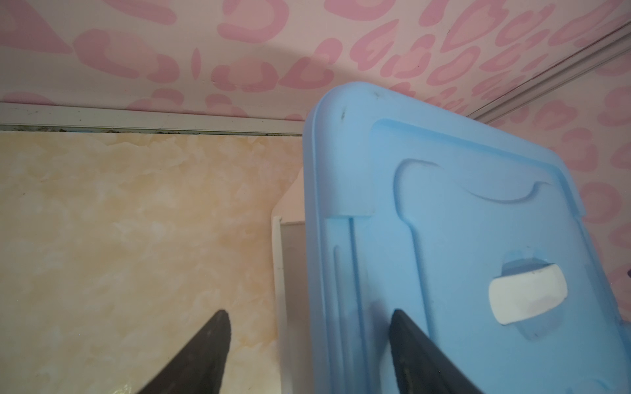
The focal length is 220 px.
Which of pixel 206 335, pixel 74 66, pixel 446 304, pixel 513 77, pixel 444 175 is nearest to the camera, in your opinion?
pixel 206 335

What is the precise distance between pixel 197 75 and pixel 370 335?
268mm

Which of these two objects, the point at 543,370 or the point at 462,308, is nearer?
the point at 462,308

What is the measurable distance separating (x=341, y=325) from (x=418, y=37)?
31.0 centimetres

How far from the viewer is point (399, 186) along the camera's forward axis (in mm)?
124

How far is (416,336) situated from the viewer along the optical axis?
2.92 inches

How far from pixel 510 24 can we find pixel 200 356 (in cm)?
44.2

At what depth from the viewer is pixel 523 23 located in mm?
287

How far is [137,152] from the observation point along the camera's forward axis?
228 millimetres

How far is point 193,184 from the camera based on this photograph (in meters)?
0.245

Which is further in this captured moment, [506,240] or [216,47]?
[216,47]

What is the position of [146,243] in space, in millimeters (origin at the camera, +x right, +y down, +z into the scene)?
(-153, 42, 211)

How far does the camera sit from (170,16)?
0.586 feet

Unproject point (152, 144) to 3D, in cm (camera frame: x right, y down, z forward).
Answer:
(-16.6, -5.2, 23.7)

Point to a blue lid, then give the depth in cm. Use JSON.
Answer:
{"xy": [478, 221], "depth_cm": 15.4}

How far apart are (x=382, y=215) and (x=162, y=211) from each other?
0.707ft

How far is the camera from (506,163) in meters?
0.196

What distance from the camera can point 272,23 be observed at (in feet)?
0.673
